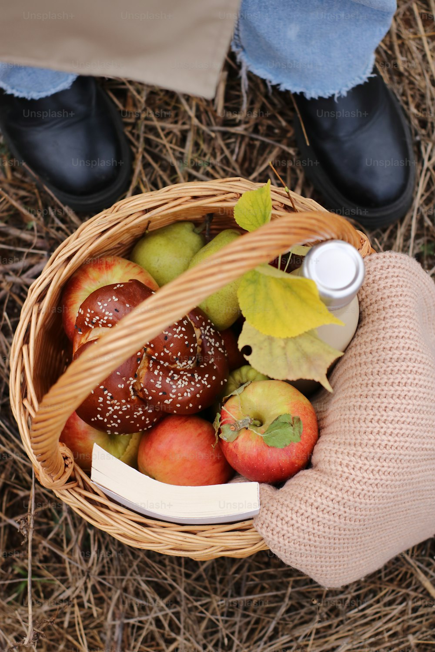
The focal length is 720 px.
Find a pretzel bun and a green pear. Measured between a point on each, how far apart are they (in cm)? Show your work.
Pretzel bun: pixel (151, 367), depth ≈ 60.1 cm
Green pear: pixel (225, 295), depth ≈ 63.9 cm
Difference across the image ≈ 8.8 cm
Depth difference = 63.9 - 60.1 = 3.8 cm
Distance = √(difference across the image² + depth difference²) = √(8.8² + 3.8²) = 9.6 cm
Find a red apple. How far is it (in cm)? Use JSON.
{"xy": [259, 420], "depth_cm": 59.8}
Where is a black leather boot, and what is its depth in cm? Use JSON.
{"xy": [359, 153], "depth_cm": 78.7}
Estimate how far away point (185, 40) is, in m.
0.57
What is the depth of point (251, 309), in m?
0.50
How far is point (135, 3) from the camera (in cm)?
53.1
